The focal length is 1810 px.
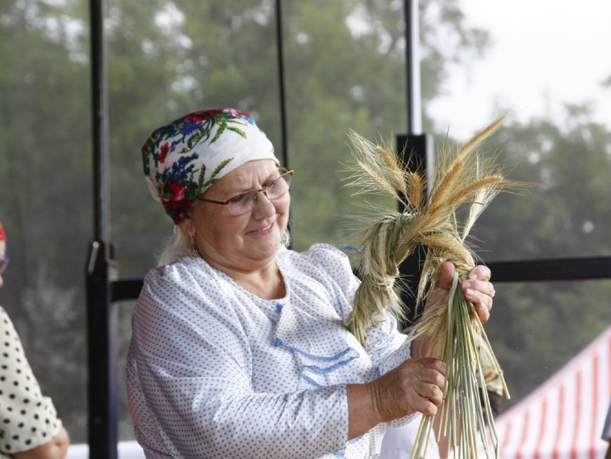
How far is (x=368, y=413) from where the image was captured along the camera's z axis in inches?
141

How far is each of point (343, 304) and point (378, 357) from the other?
262mm

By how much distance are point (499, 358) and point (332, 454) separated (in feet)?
40.3

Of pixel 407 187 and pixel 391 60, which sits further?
pixel 391 60

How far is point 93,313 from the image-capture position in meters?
6.30

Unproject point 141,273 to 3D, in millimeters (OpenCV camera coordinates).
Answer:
(-1334, 358, 14694)

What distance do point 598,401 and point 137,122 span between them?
7.06 m

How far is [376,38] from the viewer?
16.1 m

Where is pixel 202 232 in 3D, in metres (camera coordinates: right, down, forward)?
(-0.24, 0.01, 4.22)

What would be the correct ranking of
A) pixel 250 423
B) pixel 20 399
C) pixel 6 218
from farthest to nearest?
pixel 6 218 → pixel 20 399 → pixel 250 423

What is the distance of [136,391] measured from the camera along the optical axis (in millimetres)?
4027

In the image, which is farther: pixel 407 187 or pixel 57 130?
pixel 57 130

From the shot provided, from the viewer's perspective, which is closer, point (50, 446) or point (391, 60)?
point (50, 446)

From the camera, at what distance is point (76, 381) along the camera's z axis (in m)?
14.2

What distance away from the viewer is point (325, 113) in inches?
603

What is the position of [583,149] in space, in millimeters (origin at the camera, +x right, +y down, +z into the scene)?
(2579, -736, 16722)

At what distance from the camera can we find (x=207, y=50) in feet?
48.7

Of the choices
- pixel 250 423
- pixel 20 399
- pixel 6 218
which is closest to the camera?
pixel 250 423

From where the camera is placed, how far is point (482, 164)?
3.74 m

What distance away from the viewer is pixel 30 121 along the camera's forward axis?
45.8ft

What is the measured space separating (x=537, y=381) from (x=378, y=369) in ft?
40.2

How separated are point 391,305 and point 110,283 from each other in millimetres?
2370

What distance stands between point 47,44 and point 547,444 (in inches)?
298
